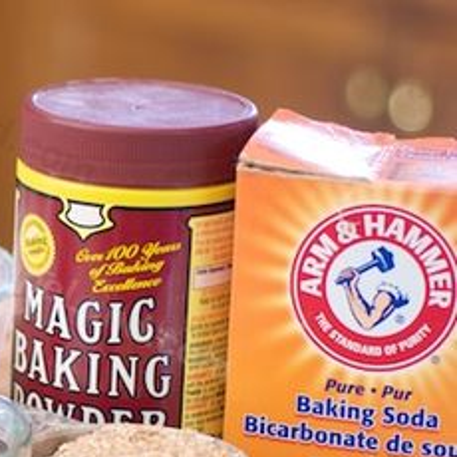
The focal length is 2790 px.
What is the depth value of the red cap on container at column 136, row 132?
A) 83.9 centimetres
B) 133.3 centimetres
A)
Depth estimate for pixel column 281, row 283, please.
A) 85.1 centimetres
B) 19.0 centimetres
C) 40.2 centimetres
A)
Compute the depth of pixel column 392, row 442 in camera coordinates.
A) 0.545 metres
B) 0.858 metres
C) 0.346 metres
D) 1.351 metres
B)
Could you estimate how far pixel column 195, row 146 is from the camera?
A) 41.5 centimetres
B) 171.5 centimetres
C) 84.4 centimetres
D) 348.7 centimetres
C)
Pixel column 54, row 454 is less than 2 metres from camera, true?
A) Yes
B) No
A)
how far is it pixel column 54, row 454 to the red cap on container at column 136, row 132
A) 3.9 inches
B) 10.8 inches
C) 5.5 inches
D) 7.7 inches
A)
